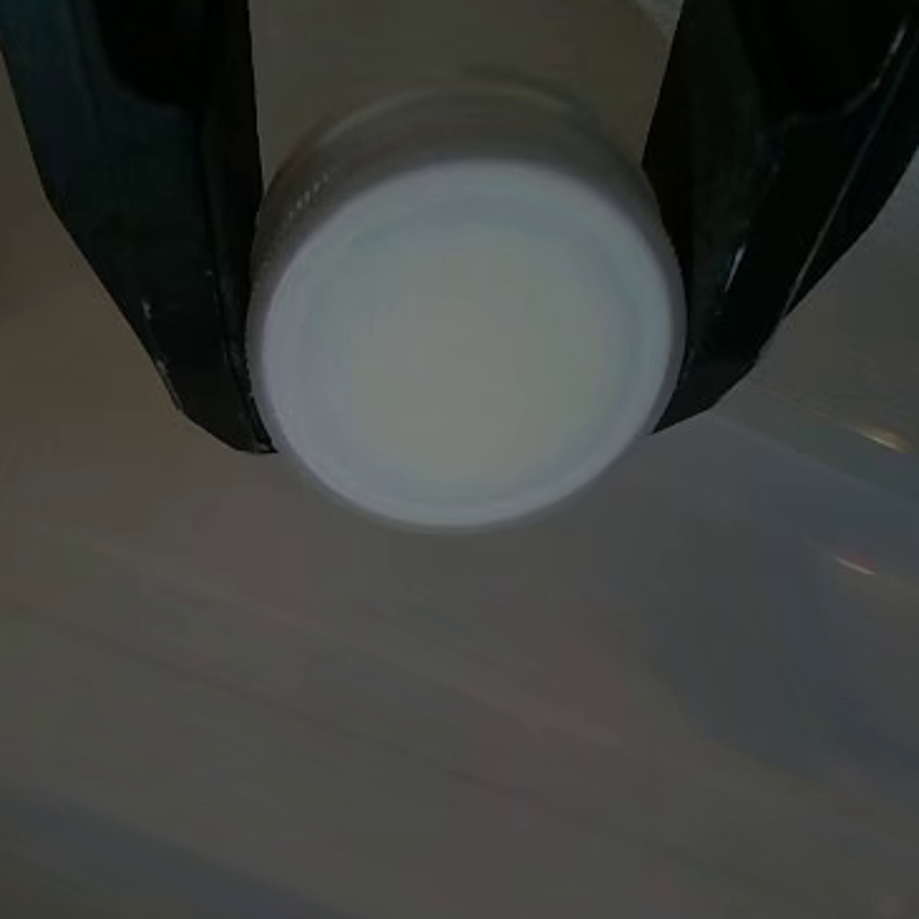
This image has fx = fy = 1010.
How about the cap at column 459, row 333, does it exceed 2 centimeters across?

yes

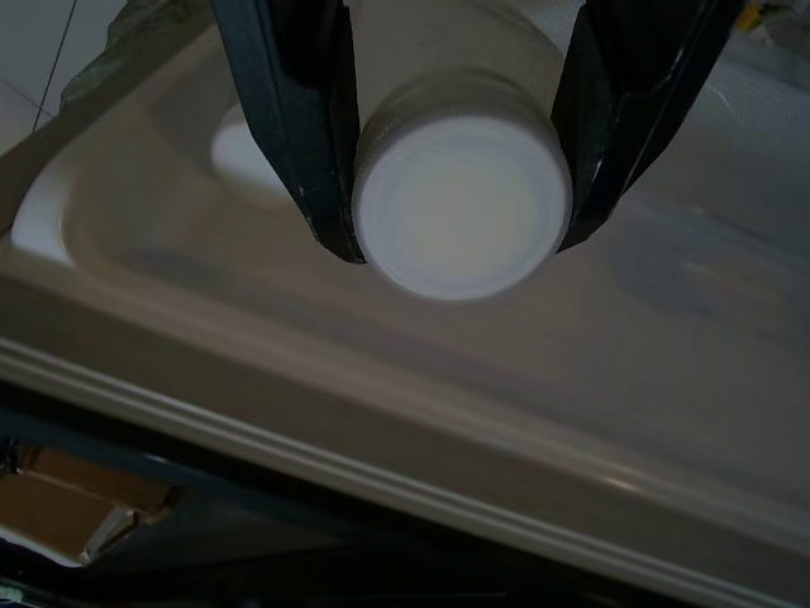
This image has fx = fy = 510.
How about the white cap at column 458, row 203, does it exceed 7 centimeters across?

no

